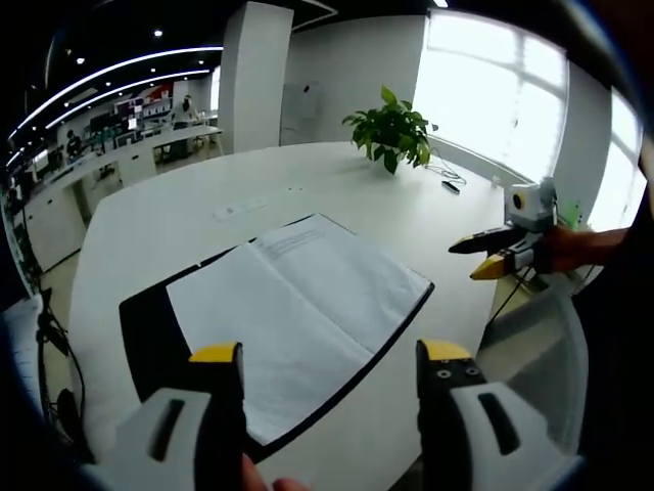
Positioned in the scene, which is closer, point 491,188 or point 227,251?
point 227,251

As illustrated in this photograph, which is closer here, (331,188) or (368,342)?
(368,342)

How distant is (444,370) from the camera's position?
0.07m

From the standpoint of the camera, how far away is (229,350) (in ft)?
0.30

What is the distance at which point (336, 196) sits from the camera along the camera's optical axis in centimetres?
62.2

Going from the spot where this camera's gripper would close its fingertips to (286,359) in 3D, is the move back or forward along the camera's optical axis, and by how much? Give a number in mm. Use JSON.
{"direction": "forward", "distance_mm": 117}

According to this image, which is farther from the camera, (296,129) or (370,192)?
(296,129)

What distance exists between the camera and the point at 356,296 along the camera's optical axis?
322 millimetres

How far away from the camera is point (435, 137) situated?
1976 millimetres

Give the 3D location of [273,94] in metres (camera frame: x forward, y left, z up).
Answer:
(2.306, 0.754, 2.022)

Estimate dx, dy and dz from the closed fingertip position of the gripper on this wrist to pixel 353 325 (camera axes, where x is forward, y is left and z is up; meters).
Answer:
(0.163, -0.029, -0.051)

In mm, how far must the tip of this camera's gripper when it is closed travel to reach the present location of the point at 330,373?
143

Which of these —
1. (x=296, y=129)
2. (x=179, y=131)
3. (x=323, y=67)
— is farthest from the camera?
(x=296, y=129)

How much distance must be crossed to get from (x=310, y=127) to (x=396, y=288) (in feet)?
10.82

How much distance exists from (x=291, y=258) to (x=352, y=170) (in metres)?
0.62

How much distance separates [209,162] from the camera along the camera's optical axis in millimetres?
835

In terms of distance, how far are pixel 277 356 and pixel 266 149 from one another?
107.3 cm

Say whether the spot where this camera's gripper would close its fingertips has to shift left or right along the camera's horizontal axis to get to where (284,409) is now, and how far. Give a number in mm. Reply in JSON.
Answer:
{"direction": "left", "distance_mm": 53}

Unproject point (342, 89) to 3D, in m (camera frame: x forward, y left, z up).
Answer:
(2.378, -0.181, 2.125)

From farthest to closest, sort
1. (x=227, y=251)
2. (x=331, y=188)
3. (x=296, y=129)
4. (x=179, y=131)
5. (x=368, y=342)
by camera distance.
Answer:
1. (x=296, y=129)
2. (x=179, y=131)
3. (x=331, y=188)
4. (x=227, y=251)
5. (x=368, y=342)

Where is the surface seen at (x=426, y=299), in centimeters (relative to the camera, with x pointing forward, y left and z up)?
(34.2, -17.0, -9.4)

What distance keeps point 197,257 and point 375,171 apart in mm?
793

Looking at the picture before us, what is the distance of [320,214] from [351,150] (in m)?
0.85

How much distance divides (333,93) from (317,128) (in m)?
0.62

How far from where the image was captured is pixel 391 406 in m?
0.20

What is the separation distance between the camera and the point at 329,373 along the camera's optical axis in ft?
0.73

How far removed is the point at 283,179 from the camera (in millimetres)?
698
